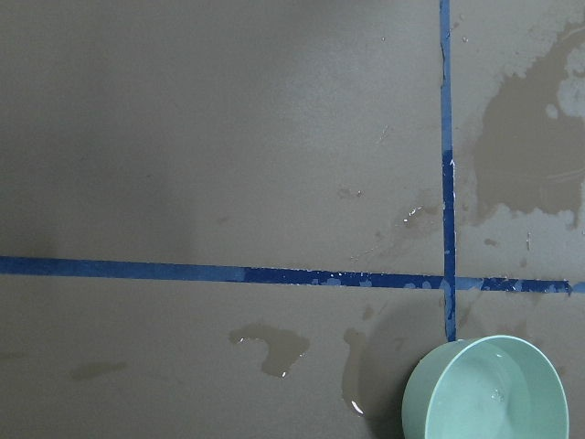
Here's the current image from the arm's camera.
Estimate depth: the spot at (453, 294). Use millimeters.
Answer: 327 mm
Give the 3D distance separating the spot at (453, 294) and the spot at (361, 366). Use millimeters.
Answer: 93 mm
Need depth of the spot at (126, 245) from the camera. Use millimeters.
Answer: 255 mm
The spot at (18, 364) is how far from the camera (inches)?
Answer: 9.1 in
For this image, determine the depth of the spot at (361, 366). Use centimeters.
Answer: 29.6 cm
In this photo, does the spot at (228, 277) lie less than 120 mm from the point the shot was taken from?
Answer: no
